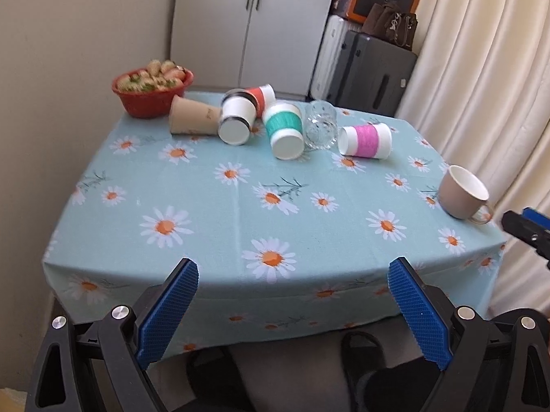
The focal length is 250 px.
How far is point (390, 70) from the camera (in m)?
1.218
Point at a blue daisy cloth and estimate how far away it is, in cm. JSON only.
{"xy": [277, 206], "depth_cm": 34.3}
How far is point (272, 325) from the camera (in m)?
0.363
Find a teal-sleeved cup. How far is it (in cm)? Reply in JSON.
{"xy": [283, 129], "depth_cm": 39.9}
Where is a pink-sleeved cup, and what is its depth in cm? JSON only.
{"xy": [366, 141], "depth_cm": 45.3}
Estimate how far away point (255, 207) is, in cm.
33.3
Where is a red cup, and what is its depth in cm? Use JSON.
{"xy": [262, 94], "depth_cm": 48.3}
